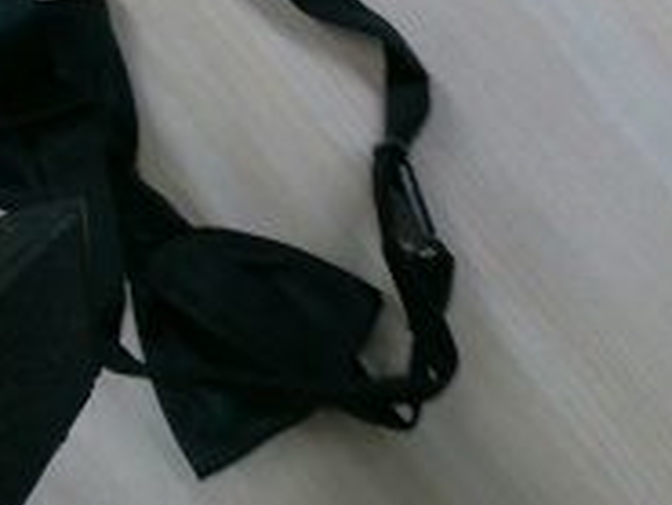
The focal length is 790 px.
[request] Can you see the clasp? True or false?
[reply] True.
